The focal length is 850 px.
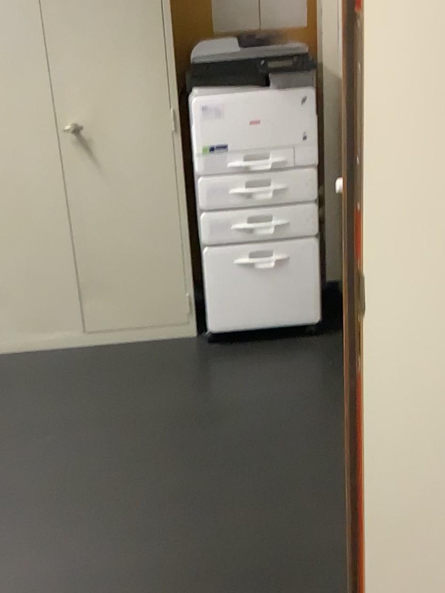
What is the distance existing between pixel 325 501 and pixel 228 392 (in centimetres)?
84

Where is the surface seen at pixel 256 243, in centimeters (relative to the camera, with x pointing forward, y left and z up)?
(359, -14, 22)

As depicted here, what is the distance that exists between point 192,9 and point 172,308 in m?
1.34

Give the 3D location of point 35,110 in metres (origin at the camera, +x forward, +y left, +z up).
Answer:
(3.47, 0.76, 0.76)

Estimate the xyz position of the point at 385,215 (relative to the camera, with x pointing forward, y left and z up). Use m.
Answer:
(1.04, -0.20, 0.10)

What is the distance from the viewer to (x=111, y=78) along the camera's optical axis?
3.45 metres

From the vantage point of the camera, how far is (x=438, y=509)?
119 centimetres

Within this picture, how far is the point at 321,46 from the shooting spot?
3811 mm

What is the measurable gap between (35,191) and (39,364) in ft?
2.41

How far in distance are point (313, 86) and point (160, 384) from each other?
5.01 ft

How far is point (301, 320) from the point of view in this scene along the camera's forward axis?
3.80 m

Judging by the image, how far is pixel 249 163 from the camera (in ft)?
11.4

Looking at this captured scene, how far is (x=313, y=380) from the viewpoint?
329cm

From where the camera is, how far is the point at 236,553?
2.28 metres

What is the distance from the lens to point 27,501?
8.51ft

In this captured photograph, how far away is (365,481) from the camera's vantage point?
3.82 feet
